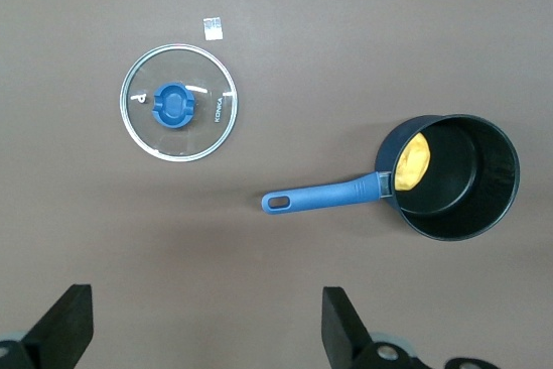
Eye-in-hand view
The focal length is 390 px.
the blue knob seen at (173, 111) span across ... 5.3 centimetres
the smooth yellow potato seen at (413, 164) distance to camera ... 55.8 centimetres
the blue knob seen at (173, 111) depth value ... 53.1 centimetres
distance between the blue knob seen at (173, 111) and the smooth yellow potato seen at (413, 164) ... 34.8 centimetres
